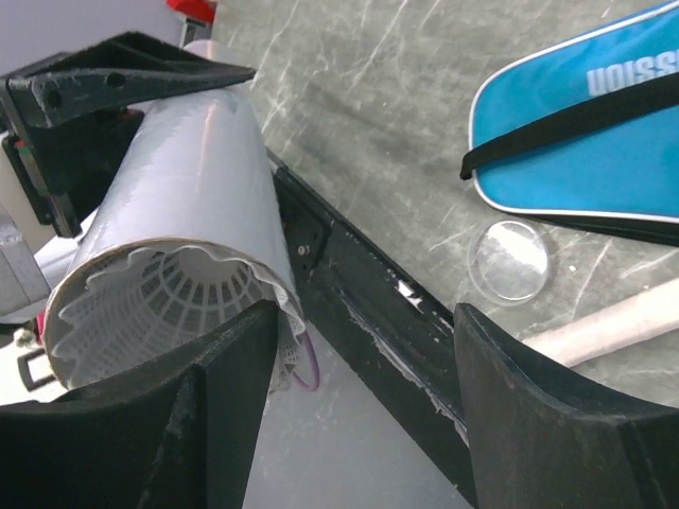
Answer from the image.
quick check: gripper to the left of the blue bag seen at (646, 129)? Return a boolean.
true
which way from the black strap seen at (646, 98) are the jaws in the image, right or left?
left
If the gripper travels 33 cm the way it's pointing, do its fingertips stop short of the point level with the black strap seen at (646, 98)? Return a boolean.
false
